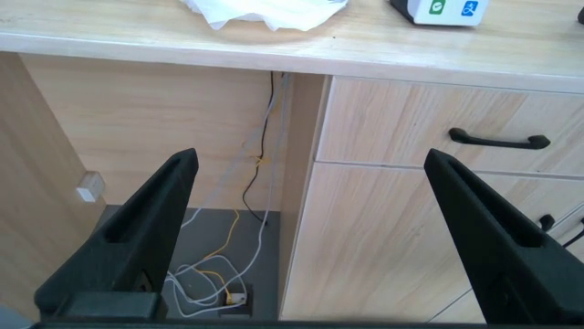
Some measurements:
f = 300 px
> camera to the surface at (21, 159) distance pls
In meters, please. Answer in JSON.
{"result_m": 0.792}
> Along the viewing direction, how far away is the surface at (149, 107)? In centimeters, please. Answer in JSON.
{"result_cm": 88.1}
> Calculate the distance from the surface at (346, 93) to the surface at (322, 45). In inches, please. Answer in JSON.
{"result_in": 2.4}
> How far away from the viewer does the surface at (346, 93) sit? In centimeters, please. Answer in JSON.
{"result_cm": 34.3}
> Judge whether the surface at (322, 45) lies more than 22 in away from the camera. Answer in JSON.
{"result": false}
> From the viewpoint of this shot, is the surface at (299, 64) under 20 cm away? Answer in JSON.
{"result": false}
